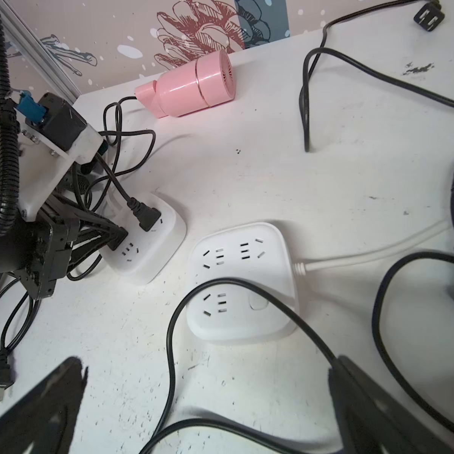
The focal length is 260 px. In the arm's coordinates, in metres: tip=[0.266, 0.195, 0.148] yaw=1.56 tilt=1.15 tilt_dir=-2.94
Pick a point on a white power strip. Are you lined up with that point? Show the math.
White power strip: at (229, 316)
Going straight down, the gripper lands at: (281, 399)
Error right in the image ≈ -0.028 m
Error up in the image ≈ 0.054 m
Image right, in the arm's axes = (cos(yaw), sin(yaw)) = (cos(1.56), sin(1.56)) = (0.011, 1.000)
Image up, in the arm's axes = (-sin(yaw), cos(yaw)) = (-1.000, 0.011)
Move = error right × image right + error up × image up = -0.028 × (0.011, 1.000) + 0.054 × (-1.000, 0.011) = (-0.054, -0.027) m
Target = tip + move = (0.266, 0.195) + (-0.054, -0.027) = (0.212, 0.168) m
Distance to move = √((-0.054)² + (-0.027)²) = 0.060 m
Lined up (within 0.02 m)? 0.060 ≥ 0.02, so no
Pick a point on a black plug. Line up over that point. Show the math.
Black plug: at (146, 213)
Going straight down, the gripper lands at: (281, 399)
Error right in the image ≈ -0.121 m
Error up in the image ≈ 0.174 m
Image right, in the arm's axes = (cos(yaw), sin(yaw)) = (cos(1.56), sin(1.56)) = (0.011, 1.000)
Image up, in the arm's axes = (-sin(yaw), cos(yaw)) = (-1.000, 0.011)
Move = error right × image right + error up × image up = -0.121 × (0.011, 1.000) + 0.174 × (-1.000, 0.011) = (-0.175, -0.119) m
Target = tip + move = (0.266, 0.195) + (-0.175, -0.119) = (0.091, 0.076) m
Distance to move = √((-0.175)² + (-0.119)²) = 0.212 m
Lined up before the move (within 0.02 m)? 0.212 ≥ 0.02, so no
